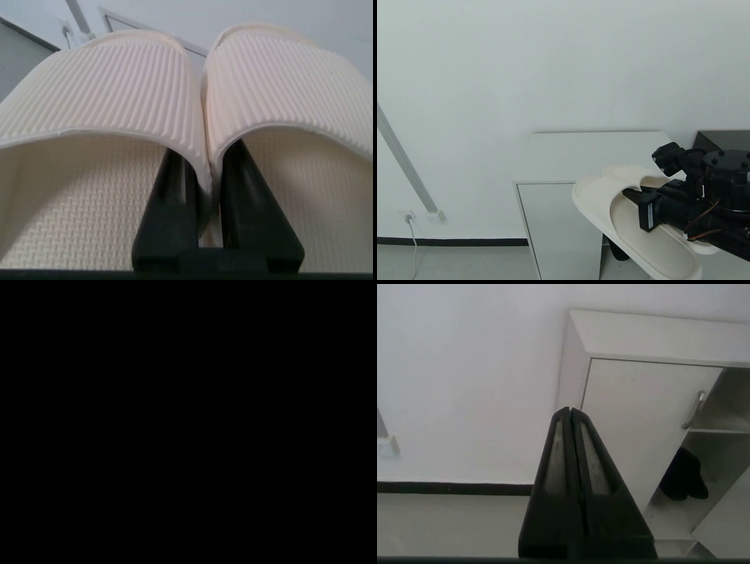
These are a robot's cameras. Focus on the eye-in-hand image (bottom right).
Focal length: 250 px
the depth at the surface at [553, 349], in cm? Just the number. 68.8
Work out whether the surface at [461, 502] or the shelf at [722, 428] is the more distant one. surface at [461, 502]
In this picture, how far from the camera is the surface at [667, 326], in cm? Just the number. 56.1
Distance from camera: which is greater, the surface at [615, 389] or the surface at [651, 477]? surface at [651, 477]
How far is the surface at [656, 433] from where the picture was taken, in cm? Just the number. 52.9
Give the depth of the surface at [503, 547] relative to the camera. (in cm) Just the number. 88.2
